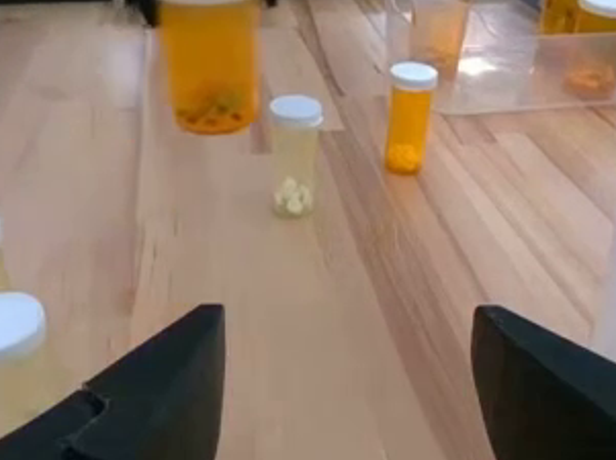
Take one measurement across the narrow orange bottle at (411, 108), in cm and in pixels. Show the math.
Actual size ~ 6.8 cm
Edges: (407, 175), (414, 62)
Size in pixels = sqrt((414 - 407)**2 + (175 - 62)**2) = 113 px
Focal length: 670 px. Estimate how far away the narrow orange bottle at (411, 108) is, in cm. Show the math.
Distance = focal length * actual size / size in pixels = 670 * 6.8 / 113 = 40.3 cm
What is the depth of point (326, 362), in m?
0.280
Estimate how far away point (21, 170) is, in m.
0.404
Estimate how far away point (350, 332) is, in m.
0.295
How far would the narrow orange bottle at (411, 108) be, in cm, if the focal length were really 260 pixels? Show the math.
Distance = focal length * actual size / size in pixels = 260 * 6.8 / 113 = 15.6 cm
